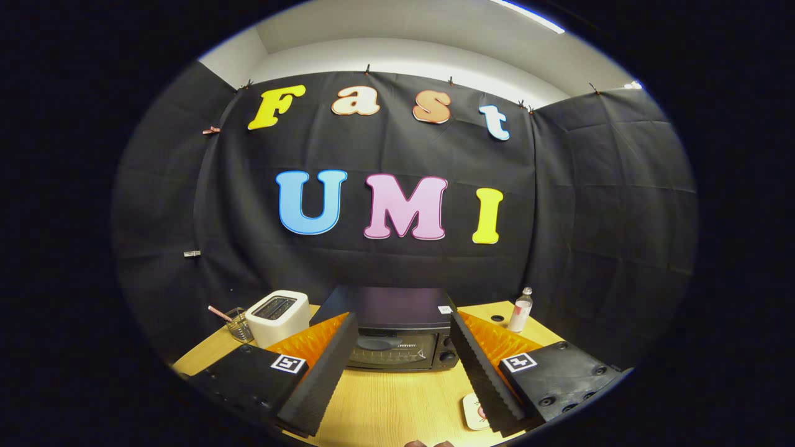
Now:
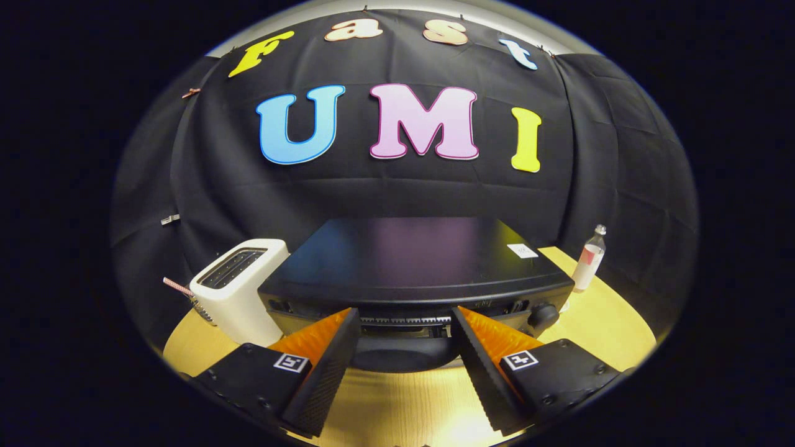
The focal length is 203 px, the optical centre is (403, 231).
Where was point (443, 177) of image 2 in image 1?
[417, 253]
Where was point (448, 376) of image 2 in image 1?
[406, 379]
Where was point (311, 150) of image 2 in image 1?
[320, 226]
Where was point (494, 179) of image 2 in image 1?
[457, 252]
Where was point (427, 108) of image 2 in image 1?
[408, 197]
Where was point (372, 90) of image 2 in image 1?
[368, 180]
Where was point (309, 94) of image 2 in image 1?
[319, 176]
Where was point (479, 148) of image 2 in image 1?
[446, 230]
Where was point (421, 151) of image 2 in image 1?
[401, 234]
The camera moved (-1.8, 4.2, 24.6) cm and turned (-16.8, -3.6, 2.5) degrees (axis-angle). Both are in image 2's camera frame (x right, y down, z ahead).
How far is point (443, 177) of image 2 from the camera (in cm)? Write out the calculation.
In image 1: (417, 253)
Lens distortion: too large to triangulate
Estimated depth ≈ 63.6 cm
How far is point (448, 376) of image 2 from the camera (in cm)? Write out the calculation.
In image 1: (406, 379)
Lens distortion: too large to triangulate
Estimated depth ≈ 22.0 cm
